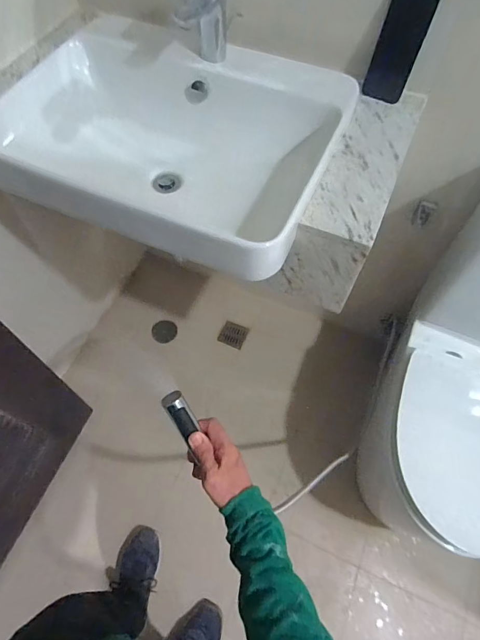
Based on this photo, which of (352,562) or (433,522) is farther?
(352,562)

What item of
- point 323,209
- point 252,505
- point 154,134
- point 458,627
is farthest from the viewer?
point 458,627

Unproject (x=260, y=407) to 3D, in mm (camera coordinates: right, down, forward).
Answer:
(75, 321, 1408)

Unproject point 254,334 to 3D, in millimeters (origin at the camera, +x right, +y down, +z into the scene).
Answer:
(56, 60, 1542)

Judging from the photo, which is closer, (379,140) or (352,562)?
(379,140)

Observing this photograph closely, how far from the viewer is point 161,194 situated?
0.775 metres

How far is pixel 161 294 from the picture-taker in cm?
153.1

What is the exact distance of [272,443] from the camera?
1.331 meters

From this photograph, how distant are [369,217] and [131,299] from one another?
1.083 metres

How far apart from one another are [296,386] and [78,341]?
31.68 inches

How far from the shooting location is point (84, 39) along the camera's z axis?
0.802m

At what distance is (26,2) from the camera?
81.2 cm

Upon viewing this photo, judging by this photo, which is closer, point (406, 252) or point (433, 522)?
point (433, 522)

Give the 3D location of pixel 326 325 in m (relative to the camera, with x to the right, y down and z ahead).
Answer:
(0.316, 0.022, 1.433)

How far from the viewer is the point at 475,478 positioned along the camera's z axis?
90.6cm

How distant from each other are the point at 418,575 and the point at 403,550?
3.04 inches

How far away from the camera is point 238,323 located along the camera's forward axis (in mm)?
1562

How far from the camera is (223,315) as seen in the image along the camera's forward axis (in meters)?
1.568

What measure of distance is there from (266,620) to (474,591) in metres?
1.126

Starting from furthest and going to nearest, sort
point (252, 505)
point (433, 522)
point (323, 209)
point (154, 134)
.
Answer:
point (433, 522), point (154, 134), point (323, 209), point (252, 505)

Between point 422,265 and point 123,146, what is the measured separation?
0.903 meters

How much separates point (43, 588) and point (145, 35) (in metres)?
1.468

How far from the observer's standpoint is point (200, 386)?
1441mm
